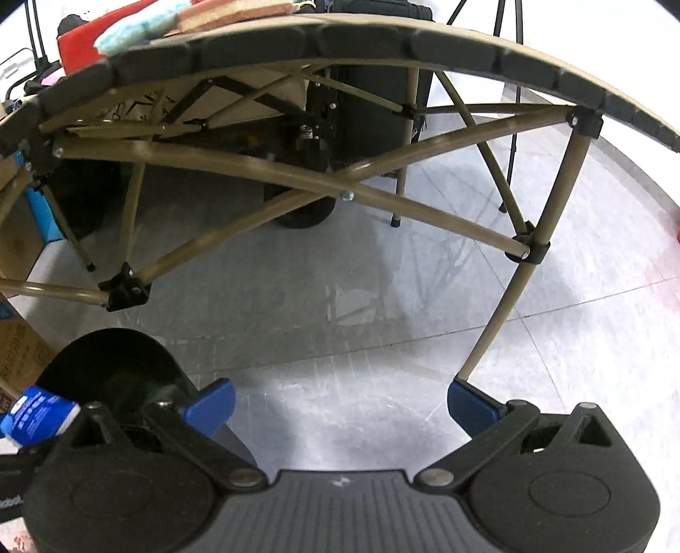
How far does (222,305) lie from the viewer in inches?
24.80

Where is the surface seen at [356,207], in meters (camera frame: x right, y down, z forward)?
(0.044, -0.184, 0.855)

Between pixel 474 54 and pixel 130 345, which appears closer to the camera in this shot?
pixel 474 54

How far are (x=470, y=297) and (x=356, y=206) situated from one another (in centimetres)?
38.2

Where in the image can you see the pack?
(36,416)

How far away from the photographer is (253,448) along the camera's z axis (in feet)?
1.44

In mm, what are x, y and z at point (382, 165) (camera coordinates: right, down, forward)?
(29, -77, 216)

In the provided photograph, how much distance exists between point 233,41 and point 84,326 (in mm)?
784

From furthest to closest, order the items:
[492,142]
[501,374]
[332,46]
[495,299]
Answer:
1. [492,142]
2. [495,299]
3. [501,374]
4. [332,46]

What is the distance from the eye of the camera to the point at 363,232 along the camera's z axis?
2.567 ft

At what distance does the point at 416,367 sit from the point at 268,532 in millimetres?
538

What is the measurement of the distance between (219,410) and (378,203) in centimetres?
16.6

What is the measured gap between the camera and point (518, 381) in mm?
516

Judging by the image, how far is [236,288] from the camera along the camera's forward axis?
0.66m

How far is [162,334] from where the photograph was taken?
57.9 cm

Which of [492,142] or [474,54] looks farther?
[492,142]

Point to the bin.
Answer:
(106, 361)

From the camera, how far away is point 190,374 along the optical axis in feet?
1.72

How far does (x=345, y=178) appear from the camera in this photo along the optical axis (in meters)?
0.21
